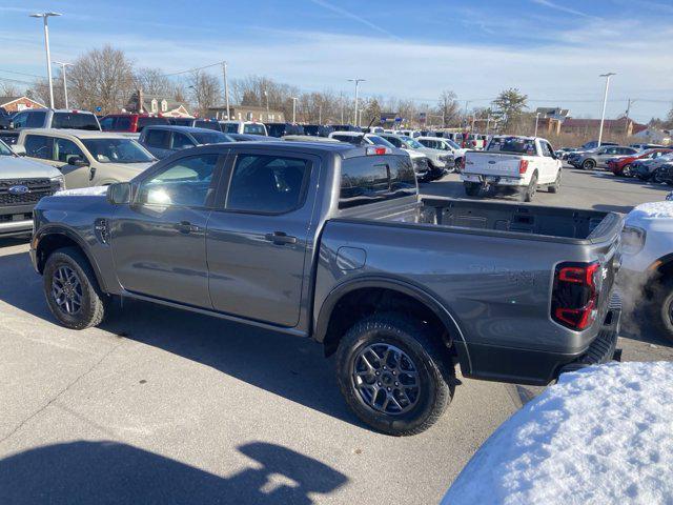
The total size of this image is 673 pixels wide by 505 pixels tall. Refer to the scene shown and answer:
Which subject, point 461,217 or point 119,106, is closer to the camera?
point 461,217

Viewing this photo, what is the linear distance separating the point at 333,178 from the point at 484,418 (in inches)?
78.3

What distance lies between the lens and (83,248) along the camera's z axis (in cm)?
469

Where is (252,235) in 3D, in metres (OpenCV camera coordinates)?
(-0.61, -0.13, 3.76)

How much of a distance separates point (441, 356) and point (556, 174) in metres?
16.5

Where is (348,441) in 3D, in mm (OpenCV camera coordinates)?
(78, 1211, 3312)

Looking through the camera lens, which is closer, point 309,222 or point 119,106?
point 309,222

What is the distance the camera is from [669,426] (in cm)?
152

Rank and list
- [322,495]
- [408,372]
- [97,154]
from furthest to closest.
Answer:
[97,154] > [408,372] > [322,495]

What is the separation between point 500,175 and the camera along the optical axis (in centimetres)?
1446

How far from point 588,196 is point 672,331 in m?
15.0

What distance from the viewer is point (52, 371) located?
4105mm

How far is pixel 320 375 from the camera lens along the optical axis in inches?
166

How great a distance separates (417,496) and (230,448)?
3.79ft

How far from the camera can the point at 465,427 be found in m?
3.51

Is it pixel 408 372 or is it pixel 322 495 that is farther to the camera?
pixel 408 372

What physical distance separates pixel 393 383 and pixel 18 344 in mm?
3432

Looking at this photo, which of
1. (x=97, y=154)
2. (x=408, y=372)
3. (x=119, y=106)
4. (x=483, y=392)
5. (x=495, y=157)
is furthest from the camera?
(x=119, y=106)

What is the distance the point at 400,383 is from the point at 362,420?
390mm

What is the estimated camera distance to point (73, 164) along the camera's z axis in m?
9.77

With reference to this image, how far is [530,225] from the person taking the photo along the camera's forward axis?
172 inches

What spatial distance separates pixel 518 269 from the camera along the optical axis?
9.37 ft

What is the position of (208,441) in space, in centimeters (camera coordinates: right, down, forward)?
(-80, 118, 324)
